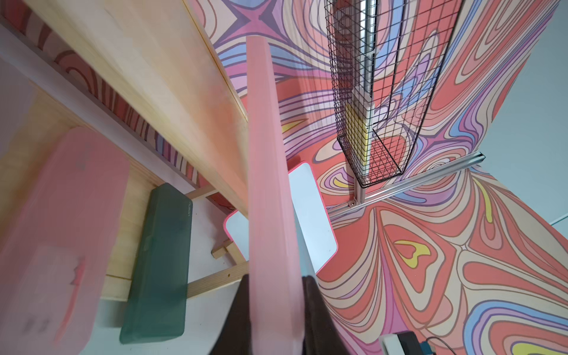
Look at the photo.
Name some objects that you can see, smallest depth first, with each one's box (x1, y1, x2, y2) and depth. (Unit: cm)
- wooden board: [101, 262, 249, 301]; 22.1 cm
- dark green box: [120, 183, 193, 344]; 23.1 cm
- wooden board: [185, 185, 218, 200]; 38.3 cm
- black wire basket: [325, 0, 462, 188]; 42.3 cm
- white board with red edge: [224, 162, 338, 273]; 63.1 cm
- metal rail: [327, 152, 485, 218]; 77.7 cm

